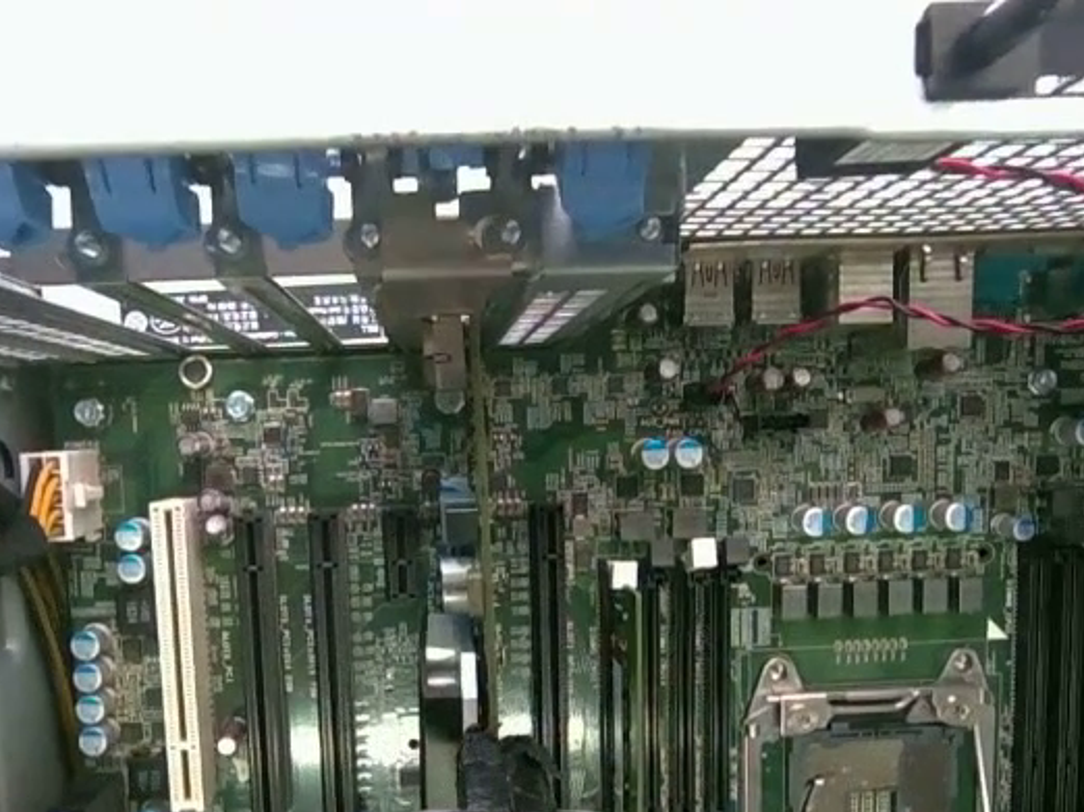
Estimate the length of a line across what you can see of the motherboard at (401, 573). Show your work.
True span ≈ 27.5 cm
Endpoints: (70, 560), (1016, 599)
Span in pixels = √((1016 - 70)² + (599 - 560)²) = 947 px
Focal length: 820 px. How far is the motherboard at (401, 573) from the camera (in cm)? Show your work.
Depth = focal length · true span / span in pixels = 820 · 27.5 / 947 = 23.8 cm
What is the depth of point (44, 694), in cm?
22.9
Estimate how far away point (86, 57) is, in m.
0.08
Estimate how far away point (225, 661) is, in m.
0.23
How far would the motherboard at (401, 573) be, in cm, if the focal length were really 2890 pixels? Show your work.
Depth = focal length · true span / span in pixels = 2890 · 27.5 / 947 = 83.9 cm
